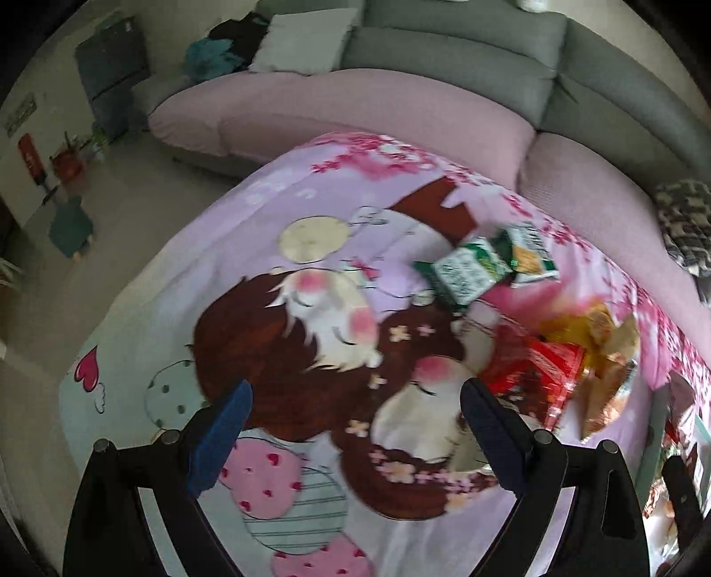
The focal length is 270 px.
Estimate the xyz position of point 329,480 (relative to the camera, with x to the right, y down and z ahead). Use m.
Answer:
(-0.017, 0.115, 0.154)

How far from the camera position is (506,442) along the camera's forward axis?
70mm

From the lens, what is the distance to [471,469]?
155 millimetres

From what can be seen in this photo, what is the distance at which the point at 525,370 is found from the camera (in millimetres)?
149

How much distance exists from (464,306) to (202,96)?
112.0cm

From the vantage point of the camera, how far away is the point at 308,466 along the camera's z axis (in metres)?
0.16

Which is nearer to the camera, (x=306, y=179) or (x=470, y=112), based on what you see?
(x=306, y=179)

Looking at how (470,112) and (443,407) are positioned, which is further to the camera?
(470,112)

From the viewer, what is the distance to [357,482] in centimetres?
15.4

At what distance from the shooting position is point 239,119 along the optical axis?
0.57 m

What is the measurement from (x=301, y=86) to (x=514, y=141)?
57.3 centimetres

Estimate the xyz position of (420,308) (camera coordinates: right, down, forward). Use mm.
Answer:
(53, 2, 215)

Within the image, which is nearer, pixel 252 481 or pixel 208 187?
pixel 252 481

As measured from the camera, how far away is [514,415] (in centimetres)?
7.8

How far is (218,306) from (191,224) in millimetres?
124

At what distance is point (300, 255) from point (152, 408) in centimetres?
18.3

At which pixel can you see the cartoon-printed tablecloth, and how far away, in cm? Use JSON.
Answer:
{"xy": [249, 275], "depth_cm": 22.3}

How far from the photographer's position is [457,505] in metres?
0.14
